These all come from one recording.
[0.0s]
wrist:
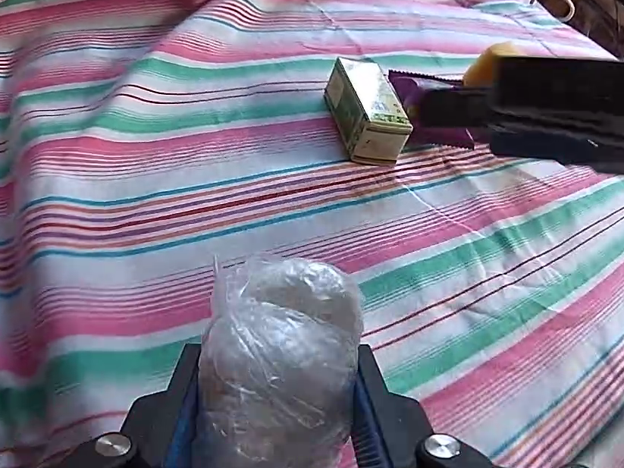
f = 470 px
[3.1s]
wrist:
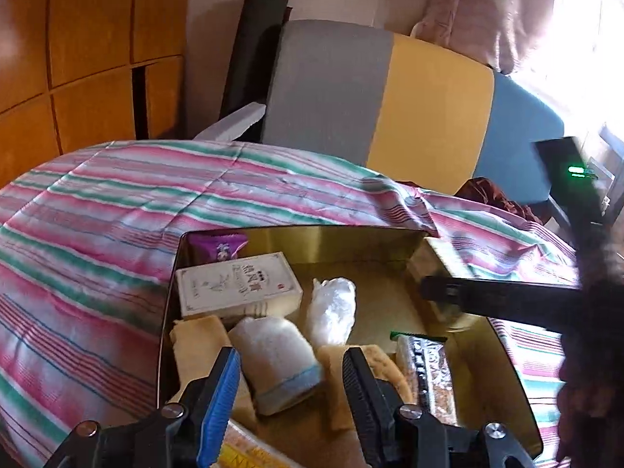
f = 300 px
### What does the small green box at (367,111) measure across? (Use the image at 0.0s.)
Around 4.6 cm

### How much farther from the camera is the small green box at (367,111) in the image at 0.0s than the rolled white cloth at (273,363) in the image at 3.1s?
7.2 cm

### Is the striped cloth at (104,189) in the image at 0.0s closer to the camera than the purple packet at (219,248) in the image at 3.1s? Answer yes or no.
Yes

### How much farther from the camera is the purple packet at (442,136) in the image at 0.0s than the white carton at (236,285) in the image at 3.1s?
6.4 cm

